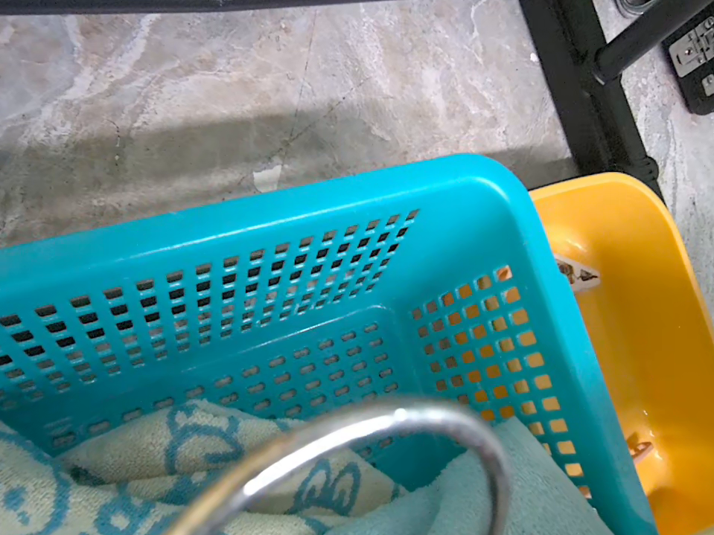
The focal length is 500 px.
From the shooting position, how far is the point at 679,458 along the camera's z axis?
34.0 cm

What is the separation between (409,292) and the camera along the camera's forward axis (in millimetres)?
292

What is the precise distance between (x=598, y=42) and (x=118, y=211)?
0.347 metres

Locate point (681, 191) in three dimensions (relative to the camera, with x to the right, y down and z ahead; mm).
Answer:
(288, -61, 441)

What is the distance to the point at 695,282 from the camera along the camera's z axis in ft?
1.061

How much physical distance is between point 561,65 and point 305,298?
0.277 m

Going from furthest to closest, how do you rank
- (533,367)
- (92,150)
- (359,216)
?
(92,150)
(533,367)
(359,216)

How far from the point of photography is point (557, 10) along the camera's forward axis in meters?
0.394

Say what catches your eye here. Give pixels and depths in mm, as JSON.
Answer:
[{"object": "teal basket", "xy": [137, 245], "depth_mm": 171}, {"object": "orange bin", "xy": [680, 353], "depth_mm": 332}]

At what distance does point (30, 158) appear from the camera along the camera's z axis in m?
0.264

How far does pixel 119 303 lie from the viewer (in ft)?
0.624

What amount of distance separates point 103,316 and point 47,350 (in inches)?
1.03

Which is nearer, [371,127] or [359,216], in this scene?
[359,216]

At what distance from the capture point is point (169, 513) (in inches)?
7.57

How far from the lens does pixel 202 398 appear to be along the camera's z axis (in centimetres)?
25.6

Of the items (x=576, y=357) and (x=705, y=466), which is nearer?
(x=576, y=357)

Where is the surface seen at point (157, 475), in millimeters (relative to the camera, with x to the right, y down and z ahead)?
(-88, 87, 217)

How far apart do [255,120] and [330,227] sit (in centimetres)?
13.0
